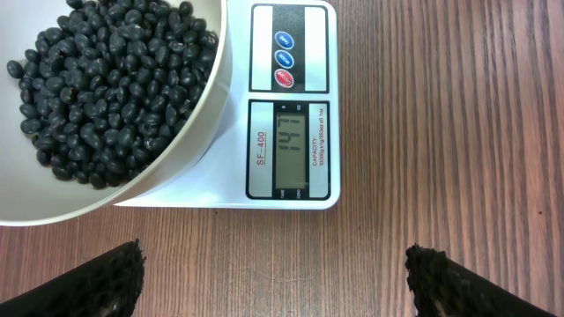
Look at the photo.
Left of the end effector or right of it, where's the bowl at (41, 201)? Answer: Left.
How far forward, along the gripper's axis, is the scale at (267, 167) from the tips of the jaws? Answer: 9.9 cm.
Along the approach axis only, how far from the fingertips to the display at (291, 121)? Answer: 11.6 cm.
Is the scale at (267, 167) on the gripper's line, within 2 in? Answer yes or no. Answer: Yes.
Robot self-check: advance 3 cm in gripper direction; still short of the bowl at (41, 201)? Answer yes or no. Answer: Yes.
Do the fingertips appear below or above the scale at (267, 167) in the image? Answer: Below.
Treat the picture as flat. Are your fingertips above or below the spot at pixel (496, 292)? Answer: Above.
